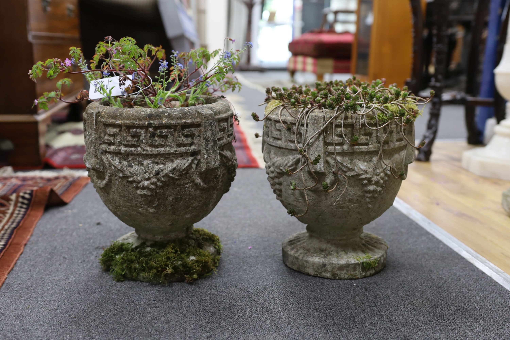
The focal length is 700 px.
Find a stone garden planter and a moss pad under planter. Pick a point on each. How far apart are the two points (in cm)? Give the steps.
Stone garden planter: at (160, 164), depth ≈ 133.7 cm
Moss pad under planter: at (163, 258), depth ≈ 142.8 cm
Difference across the image ≈ 19.2 cm
Depth difference = 142.8 - 133.7 = 9.1 cm
Total distance = √(difference across the image² + depth difference²) = √(19.2² + 9.1²) = 21.2 cm
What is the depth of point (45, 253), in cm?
156.8
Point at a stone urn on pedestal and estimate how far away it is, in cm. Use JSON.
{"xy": [335, 182], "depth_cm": 138.0}
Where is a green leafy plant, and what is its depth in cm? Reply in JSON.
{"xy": [138, 78], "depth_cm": 142.2}
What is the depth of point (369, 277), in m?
1.462
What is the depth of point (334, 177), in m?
1.377
